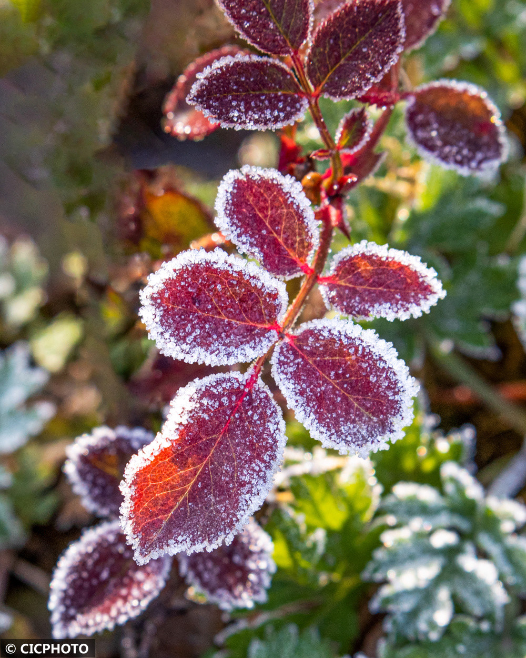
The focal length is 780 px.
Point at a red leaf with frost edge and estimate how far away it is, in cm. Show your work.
Position in the image: (204, 467)
Edge pixels: (137, 560), (263, 384)
Size in pixels = √((263 - 137)² + (560 - 384)²) = 216 px
Actual size ≈ 2.7 cm
Distance from the camera = focal length × actual size / size in pixels = 780 × 2.7 / 216 = 9.8 cm
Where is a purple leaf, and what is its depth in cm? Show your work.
Position in the image: (102, 583)
Edge pixels: (50, 620), (168, 557)
Size in pixels = √((168 - 50)² + (620 - 557)²) = 134 px
Actual size ≈ 2.2 cm
Distance from the camera = focal length × actual size / size in pixels = 780 × 2.2 / 134 = 12.8 cm
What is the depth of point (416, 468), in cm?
17.5
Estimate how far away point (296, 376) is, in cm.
10.4
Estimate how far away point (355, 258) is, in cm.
10.6
